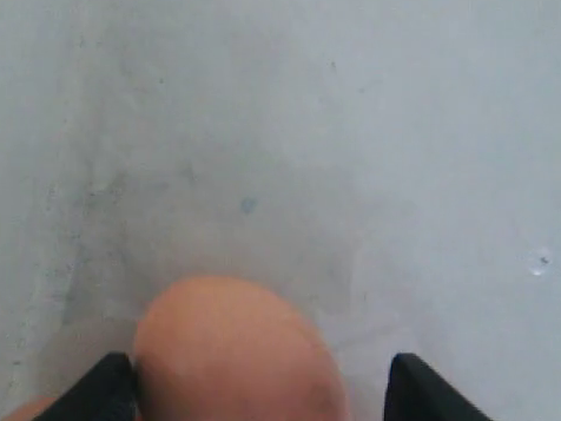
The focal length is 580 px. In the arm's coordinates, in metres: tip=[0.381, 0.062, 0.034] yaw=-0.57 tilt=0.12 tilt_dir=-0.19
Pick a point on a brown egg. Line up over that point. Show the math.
Brown egg: at (241, 398)
Where the gripper would land: (265, 394)
Offset right in the image ≈ -0.006 m
Offset up in the image ≈ 0.006 m
Image right, in the arm's axes = (cos(yaw), sin(yaw)) = (cos(-0.57), sin(-0.57)) = (0.842, -0.540)
Image up, in the arm's axes = (-sin(yaw), cos(yaw)) = (0.540, 0.842)
Move = offset right · image right + offset up · image up = -0.006 · (0.842, -0.540) + 0.006 · (0.540, 0.842) = (-0.002, 0.008) m
Target = tip + move = (0.381, 0.062) + (-0.002, 0.008) = (0.379, 0.070) m
Length of the move = √((-0.002)² + 0.008²) = 0.008 m
Lined up before the move (within 0.02 m)? 0.008 < 0.02, so yes
